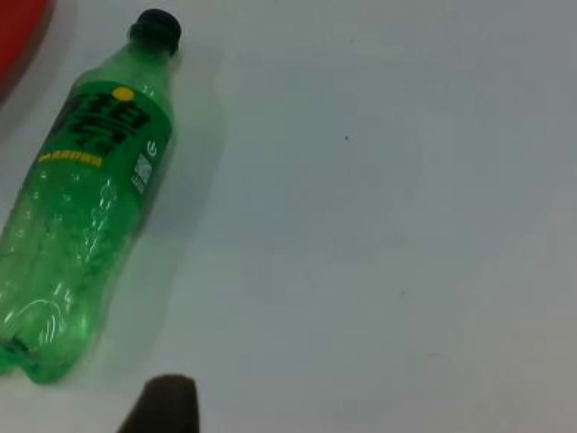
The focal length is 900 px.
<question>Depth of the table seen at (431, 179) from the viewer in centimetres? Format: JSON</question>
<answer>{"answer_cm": 51.1}</answer>
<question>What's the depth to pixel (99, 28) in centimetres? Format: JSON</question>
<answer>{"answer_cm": 59.6}</answer>
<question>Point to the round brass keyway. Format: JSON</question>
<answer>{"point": null}</answer>
